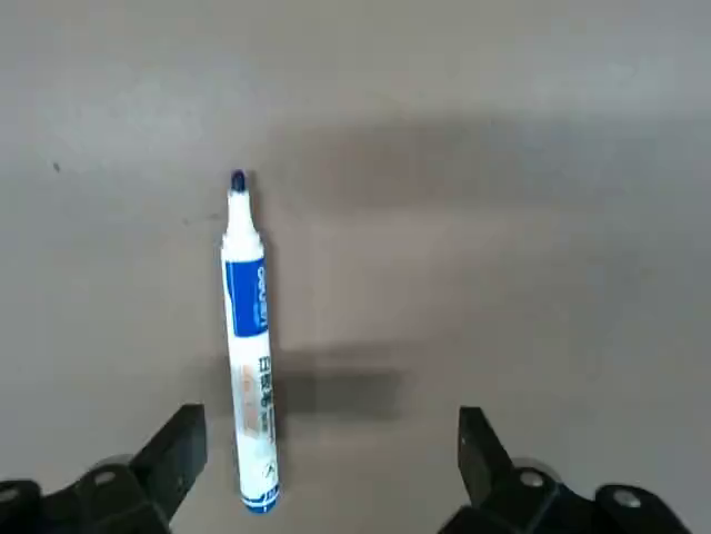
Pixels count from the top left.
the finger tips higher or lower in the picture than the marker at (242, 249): Lower.
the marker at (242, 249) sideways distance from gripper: 0.032 m to the left.
